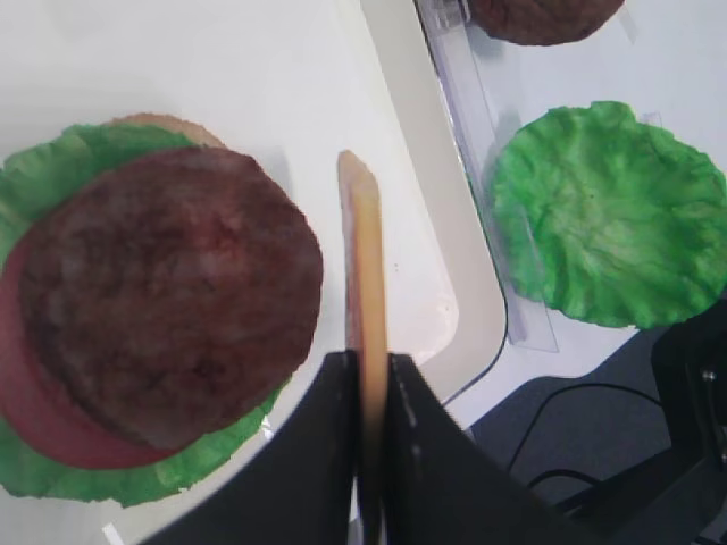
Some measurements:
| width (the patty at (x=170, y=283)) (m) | 0.085 |
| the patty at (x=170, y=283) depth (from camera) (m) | 0.164 |
